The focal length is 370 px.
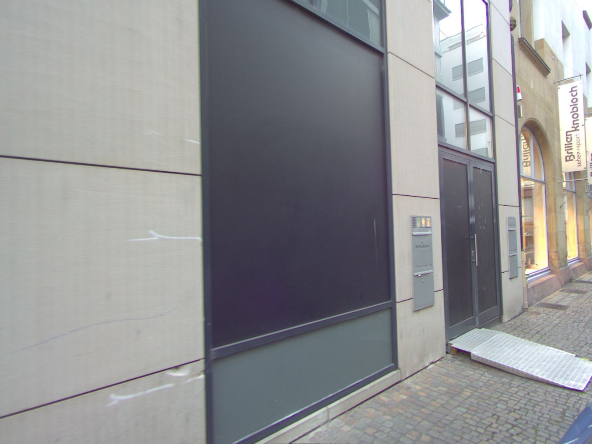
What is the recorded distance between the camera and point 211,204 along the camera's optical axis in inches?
86.7

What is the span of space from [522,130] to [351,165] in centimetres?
637

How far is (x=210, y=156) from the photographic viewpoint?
2211 millimetres

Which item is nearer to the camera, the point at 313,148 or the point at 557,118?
the point at 313,148

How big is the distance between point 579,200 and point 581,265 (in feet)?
7.74

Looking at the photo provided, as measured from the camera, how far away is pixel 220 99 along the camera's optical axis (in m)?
2.24

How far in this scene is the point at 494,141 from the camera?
218 inches

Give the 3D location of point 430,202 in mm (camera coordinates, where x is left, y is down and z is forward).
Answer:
(-1467, -204, 3975)

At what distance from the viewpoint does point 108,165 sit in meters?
1.81

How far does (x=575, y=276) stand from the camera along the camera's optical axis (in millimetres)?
9303

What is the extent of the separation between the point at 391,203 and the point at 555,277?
6945 millimetres

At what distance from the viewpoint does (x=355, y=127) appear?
317 cm

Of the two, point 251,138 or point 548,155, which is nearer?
point 251,138

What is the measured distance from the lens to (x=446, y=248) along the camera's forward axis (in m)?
4.25

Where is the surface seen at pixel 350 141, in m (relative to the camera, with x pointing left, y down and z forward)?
(-0.45, -0.65, 3.07)

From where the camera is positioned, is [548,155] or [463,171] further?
[548,155]

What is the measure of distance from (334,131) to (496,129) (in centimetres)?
385

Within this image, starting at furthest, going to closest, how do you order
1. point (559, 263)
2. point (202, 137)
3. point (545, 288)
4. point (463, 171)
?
point (559, 263)
point (545, 288)
point (463, 171)
point (202, 137)

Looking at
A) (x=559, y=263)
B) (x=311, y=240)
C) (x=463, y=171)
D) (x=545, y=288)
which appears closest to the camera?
(x=311, y=240)

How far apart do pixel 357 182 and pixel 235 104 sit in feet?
4.21

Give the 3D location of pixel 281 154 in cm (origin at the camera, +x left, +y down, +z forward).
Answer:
(11, -46, 258)

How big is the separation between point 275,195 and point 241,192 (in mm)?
267

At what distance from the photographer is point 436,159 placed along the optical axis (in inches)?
162
